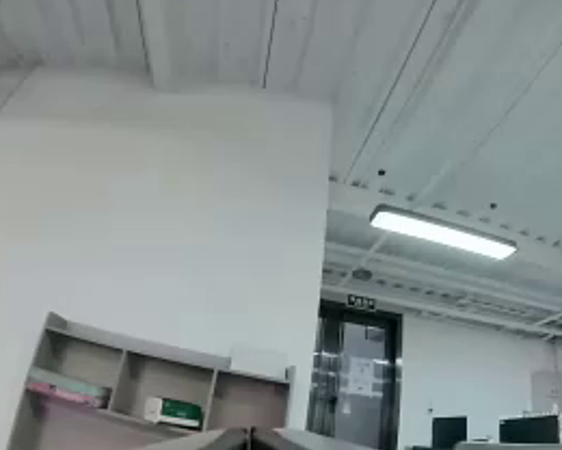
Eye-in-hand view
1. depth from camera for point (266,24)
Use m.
About 1.690 m.
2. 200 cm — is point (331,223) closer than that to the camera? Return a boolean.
False
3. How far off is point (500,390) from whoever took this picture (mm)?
About 3886 mm.
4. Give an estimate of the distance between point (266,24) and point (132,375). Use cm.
About 182.5 cm.
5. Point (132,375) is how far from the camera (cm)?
About 100.2 cm.
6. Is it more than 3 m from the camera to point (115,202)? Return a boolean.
False
